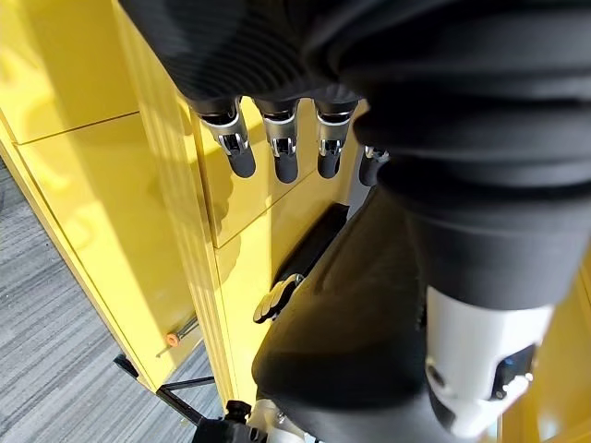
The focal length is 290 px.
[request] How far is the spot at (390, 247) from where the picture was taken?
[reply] Depth: 6in.
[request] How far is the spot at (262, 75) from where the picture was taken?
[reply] Depth: 3in.
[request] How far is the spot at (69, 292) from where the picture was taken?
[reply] Depth: 29in.
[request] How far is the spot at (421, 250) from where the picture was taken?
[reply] Depth: 3in.
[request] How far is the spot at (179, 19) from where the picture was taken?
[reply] Depth: 3in.
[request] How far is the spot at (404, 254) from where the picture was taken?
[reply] Depth: 6in.
